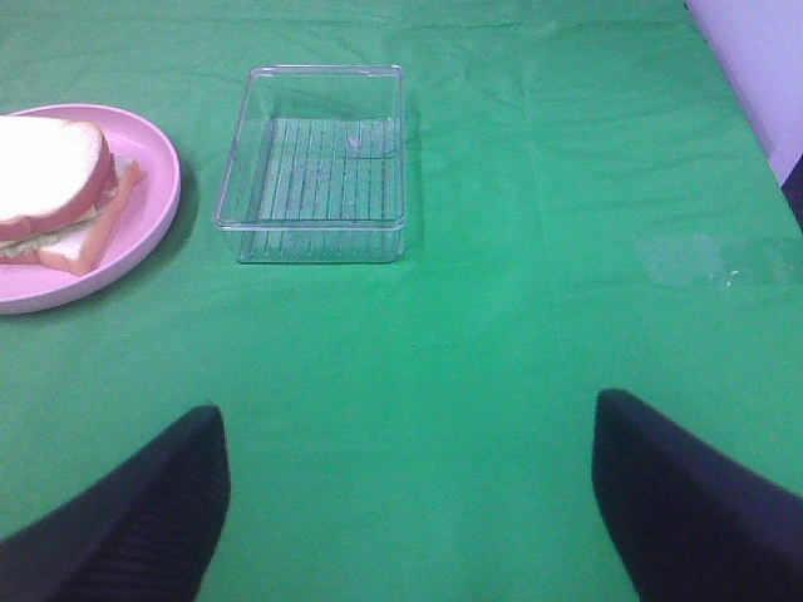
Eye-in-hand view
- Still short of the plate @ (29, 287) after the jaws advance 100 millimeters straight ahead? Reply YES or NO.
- YES.
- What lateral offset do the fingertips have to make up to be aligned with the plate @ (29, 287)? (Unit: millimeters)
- 249 millimeters to the left.
